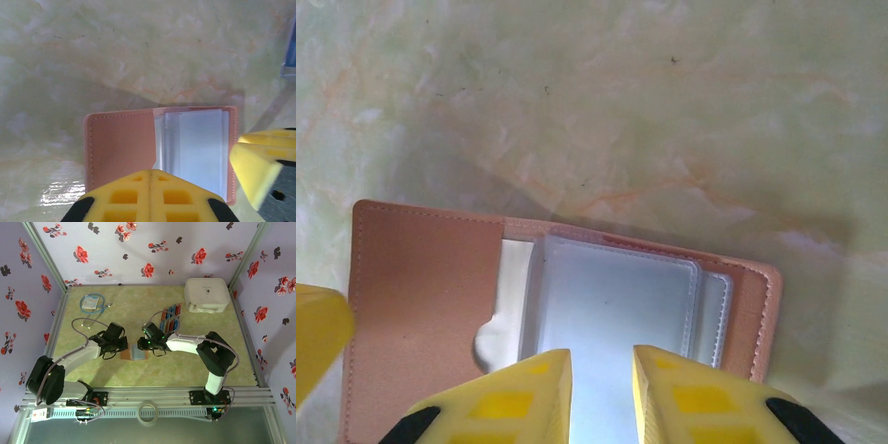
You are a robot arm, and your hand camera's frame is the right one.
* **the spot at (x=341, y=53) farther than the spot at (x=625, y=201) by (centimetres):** 9.4
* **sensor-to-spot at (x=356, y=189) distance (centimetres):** 22.0
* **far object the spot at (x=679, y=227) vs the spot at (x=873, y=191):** spot at (x=679, y=227)
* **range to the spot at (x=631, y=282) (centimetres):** 11.9
